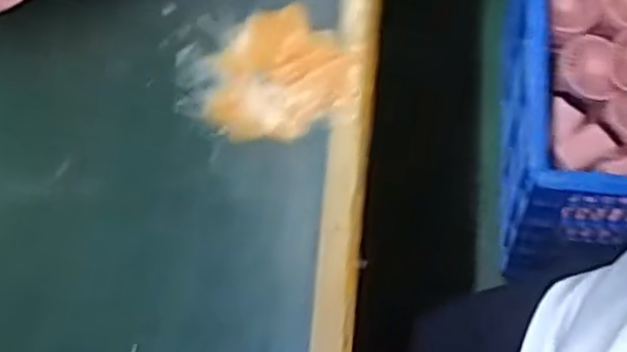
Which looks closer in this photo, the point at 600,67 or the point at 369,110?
the point at 369,110

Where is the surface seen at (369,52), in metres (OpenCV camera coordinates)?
(0.035, -0.074, 0.449)

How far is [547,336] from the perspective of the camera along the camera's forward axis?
0.489 m

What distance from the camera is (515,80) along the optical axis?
96.1 cm

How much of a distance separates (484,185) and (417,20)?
27.2 cm

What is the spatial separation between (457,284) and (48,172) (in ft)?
2.546

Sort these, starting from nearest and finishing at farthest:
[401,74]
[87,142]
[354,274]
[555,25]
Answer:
[354,274]
[87,142]
[555,25]
[401,74]

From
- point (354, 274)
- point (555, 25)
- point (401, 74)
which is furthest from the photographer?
point (401, 74)

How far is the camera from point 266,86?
1.453ft

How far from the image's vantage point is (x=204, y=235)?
42.6cm

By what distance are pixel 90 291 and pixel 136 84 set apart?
0.124 metres

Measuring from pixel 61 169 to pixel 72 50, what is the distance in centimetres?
7.6

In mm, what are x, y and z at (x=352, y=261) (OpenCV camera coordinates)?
(22, 46, 403)

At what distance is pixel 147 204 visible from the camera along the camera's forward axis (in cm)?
43.5

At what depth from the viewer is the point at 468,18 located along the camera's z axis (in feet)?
3.633

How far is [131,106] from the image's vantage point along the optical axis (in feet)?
1.487

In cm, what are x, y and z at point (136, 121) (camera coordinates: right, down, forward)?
(-10.0, -3.2, 44.9)

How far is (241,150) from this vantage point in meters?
0.435

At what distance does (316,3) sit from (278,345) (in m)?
0.203

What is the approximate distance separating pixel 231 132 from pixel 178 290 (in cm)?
9.3

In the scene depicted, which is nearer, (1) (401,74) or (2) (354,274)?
(2) (354,274)

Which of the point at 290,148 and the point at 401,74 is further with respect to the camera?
the point at 401,74

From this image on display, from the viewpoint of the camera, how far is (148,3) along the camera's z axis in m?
0.476
